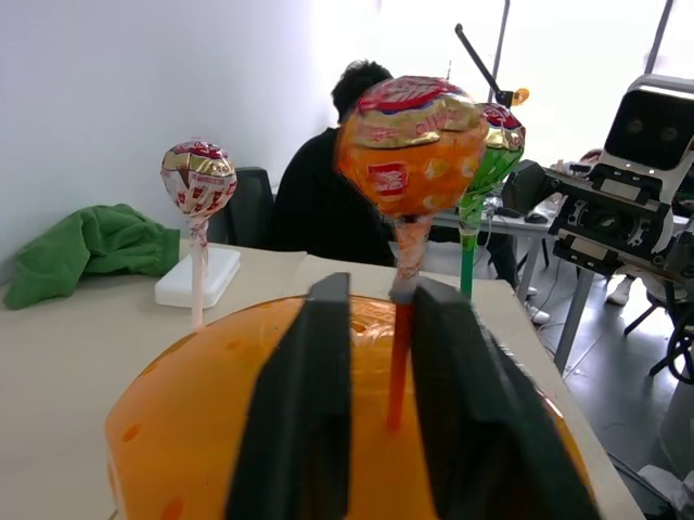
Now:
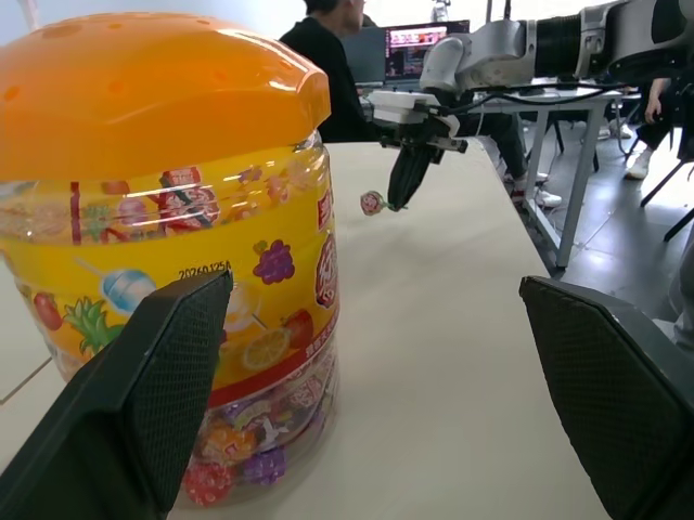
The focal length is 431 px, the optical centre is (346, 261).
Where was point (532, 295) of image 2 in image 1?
on the gripper
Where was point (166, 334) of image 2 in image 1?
on the gripper
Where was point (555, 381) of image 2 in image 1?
on the gripper
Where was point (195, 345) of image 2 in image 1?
on the gripper
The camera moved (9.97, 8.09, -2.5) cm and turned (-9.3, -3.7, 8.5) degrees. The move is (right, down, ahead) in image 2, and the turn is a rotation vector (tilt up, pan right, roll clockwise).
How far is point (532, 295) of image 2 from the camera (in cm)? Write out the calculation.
In image 1: it moves with the camera, so can't triangulate
Depth ≈ 9.7 cm
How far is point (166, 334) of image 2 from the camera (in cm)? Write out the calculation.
In image 1: it moves with the camera, so can't triangulate
Depth ≈ 6.6 cm
